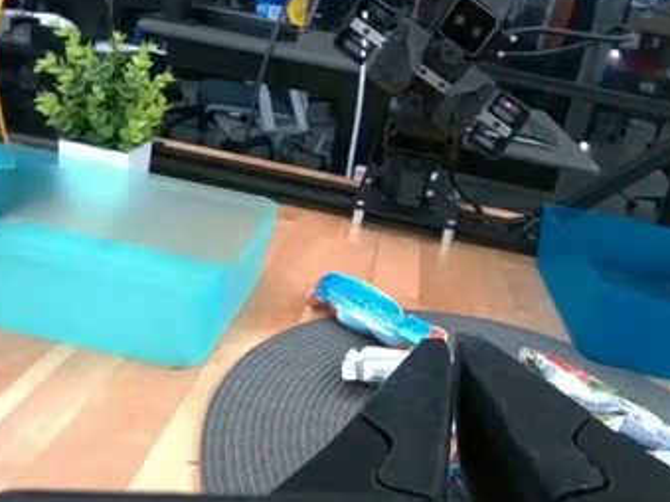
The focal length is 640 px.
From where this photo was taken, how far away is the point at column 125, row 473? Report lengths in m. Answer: 0.325 m
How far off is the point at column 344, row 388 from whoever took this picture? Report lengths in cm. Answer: 42.6 cm
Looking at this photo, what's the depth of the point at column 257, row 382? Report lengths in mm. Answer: 416 mm
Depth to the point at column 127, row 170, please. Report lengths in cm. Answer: 56.9 cm
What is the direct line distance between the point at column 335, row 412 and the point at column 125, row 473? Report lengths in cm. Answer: 12.9 cm
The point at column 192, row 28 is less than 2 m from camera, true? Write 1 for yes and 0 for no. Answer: 1
